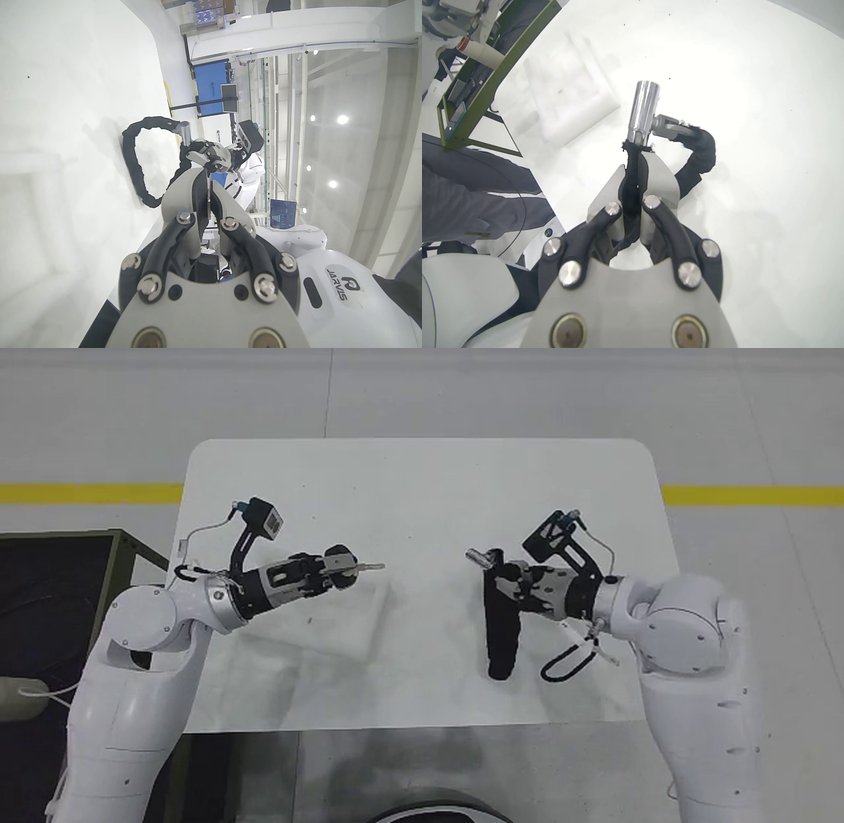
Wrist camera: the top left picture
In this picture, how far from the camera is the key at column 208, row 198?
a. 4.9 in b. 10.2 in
a. 4.9 in
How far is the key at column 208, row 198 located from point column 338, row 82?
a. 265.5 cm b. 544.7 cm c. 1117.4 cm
b. 544.7 cm
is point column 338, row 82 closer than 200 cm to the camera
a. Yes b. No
b. No
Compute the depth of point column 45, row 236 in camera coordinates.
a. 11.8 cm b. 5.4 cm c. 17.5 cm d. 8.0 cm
c. 17.5 cm
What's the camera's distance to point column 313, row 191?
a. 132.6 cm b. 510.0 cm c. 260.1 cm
b. 510.0 cm
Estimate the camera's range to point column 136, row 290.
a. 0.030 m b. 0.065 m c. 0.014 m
b. 0.065 m
